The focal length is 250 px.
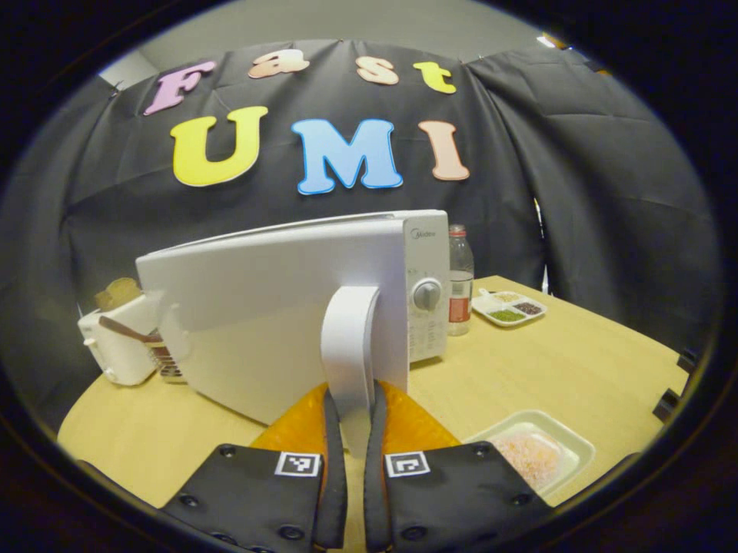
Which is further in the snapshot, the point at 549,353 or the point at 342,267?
the point at 549,353

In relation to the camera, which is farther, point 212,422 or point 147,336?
point 147,336

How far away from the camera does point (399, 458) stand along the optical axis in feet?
0.197

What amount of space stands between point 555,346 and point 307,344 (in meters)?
0.475

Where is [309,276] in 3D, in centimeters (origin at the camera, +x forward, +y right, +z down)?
(12.1, -3.0, 0.0)

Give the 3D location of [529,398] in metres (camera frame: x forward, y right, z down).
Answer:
(0.259, 0.238, 0.197)

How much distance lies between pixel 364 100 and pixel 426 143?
0.327m

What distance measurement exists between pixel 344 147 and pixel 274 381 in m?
0.859

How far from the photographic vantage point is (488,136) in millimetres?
916

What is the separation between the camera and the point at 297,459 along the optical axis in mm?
57

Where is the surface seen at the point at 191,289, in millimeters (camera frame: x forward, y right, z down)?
(156, -139, 11)

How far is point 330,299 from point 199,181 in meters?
0.786

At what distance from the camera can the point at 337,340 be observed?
99mm

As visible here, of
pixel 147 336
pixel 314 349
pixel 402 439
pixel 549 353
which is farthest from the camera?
pixel 549 353

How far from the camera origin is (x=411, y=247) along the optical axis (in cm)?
31.6

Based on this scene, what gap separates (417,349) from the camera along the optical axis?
0.371m

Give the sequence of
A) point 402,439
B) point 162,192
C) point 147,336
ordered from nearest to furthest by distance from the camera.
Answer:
point 402,439 → point 147,336 → point 162,192

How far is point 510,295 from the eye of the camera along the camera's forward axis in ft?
1.958

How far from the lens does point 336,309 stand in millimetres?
105

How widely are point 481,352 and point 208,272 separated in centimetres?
44.0

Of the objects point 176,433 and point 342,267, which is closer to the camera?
point 342,267

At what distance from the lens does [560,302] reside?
53.3 centimetres

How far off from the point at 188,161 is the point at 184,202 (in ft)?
0.539
